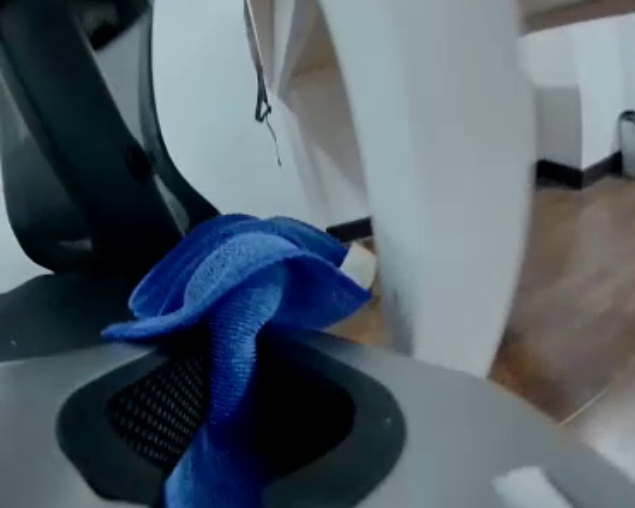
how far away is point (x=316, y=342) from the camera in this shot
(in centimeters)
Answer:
Roughly 8.4 centimeters from the viewpoint.
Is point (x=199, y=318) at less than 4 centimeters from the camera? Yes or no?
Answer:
no
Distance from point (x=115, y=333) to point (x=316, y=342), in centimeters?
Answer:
~6.5 centimeters
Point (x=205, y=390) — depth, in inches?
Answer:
Roughly 3.5 inches from the viewpoint.
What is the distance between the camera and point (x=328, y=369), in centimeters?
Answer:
That's 7.3 centimeters.
